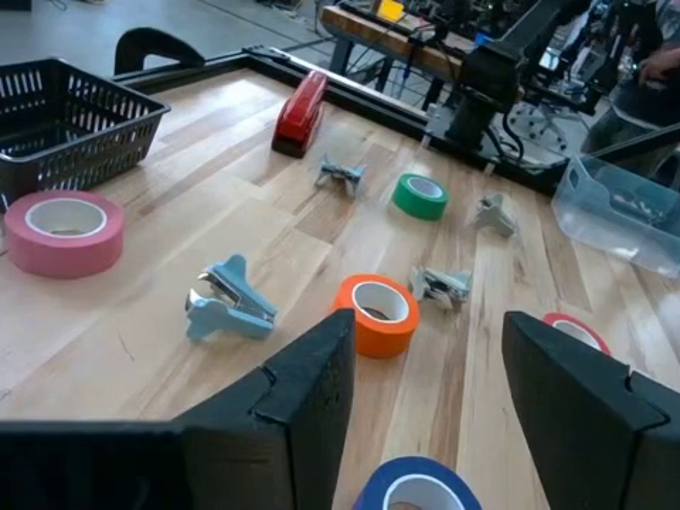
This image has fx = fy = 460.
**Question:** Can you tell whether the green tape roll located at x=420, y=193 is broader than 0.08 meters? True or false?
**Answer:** false

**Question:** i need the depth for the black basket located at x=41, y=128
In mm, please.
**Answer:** 399 millimeters

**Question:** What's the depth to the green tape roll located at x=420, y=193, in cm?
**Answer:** 51.1 centimeters

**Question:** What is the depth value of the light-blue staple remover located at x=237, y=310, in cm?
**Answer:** 28.6 centimeters

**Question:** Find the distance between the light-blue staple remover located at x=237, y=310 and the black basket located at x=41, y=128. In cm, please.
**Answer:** 28.2 centimeters

